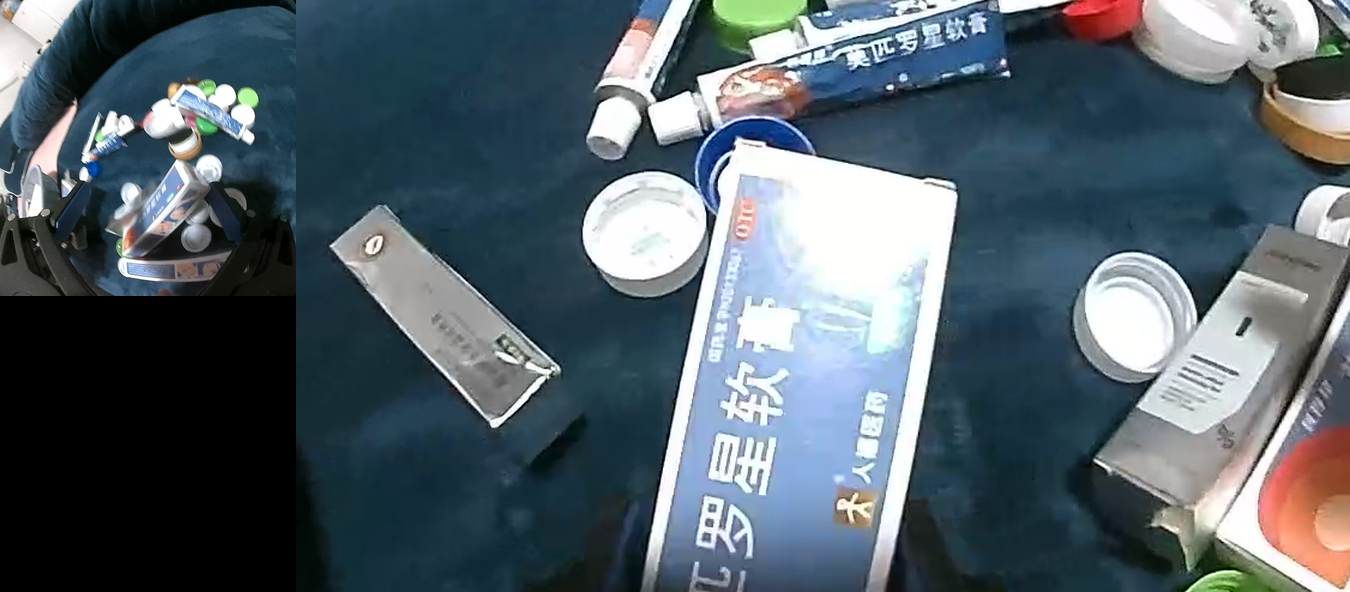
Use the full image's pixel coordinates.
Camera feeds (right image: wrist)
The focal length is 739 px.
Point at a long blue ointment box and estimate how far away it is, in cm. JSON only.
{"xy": [777, 496], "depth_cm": 10.0}
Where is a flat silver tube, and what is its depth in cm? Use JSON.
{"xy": [440, 317], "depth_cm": 15.4}
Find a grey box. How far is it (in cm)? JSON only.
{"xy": [1221, 400], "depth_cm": 13.8}
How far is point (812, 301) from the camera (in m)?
0.10
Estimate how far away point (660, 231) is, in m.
0.18
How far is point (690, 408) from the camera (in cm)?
10.3
